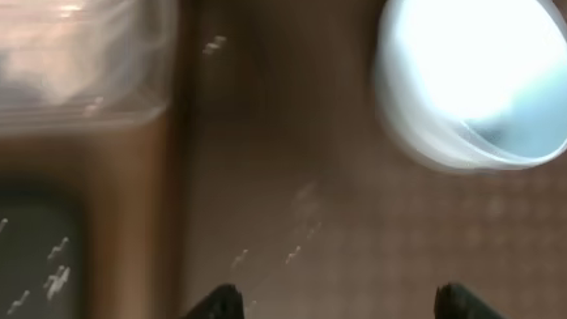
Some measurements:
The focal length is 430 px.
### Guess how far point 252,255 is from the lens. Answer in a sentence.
From the lens, point 252,255 is about 223 millimeters away.

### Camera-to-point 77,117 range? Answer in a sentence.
The distance between the lens and point 77,117 is 220 millimeters.

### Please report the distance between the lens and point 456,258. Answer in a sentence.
The camera is separated from point 456,258 by 240 millimeters.

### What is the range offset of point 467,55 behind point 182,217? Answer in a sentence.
With point 182,217 set to zero depth, point 467,55 sits at 35 millimeters.

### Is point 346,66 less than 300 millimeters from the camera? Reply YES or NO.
YES

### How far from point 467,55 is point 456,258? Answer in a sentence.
Point 456,258 and point 467,55 are 126 millimeters apart.

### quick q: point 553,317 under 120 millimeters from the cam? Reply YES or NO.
NO

